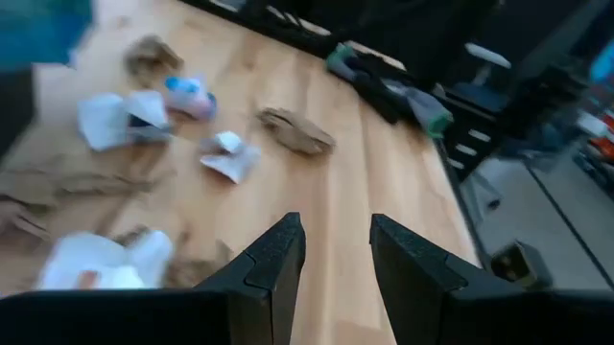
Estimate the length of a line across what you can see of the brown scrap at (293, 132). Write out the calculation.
Physical span ≈ 4.1 cm
Edges: (285, 146), (303, 118)
Span in the image = √((303 − 285)² + (146 − 118)²) = 33 px
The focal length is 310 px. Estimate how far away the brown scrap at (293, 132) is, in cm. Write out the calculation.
Depth = focal length × physical span / span in the image = 310 × 4.1 / 33 = 38.5 cm
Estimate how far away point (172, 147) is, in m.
0.31
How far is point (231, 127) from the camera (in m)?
0.36
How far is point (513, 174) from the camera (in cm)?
251.1
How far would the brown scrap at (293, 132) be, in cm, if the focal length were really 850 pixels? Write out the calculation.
Depth = focal length × physical span / span in the image = 850 × 4.1 / 33 = 105.6 cm
